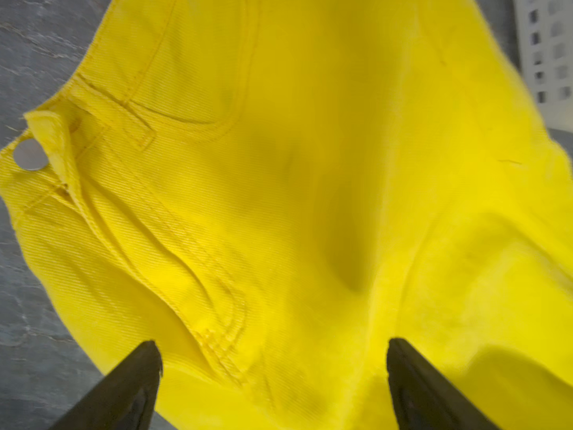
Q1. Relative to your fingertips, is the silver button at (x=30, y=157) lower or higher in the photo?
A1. The silver button at (x=30, y=157) is higher in the photo.

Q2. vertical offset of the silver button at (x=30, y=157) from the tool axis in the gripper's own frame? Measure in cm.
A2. The up/down offset of the silver button at (x=30, y=157) from the tool axis, in the gripper's frame, is 4.7 cm up.

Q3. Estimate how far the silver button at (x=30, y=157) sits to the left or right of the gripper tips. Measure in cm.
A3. The lateral shift required before the jaws line up with the silver button at (x=30, y=157) is 12.4 cm left.

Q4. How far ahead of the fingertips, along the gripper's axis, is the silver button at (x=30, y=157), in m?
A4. To be level with the silver button at (x=30, y=157), the gripper must still advance 0.073 m.

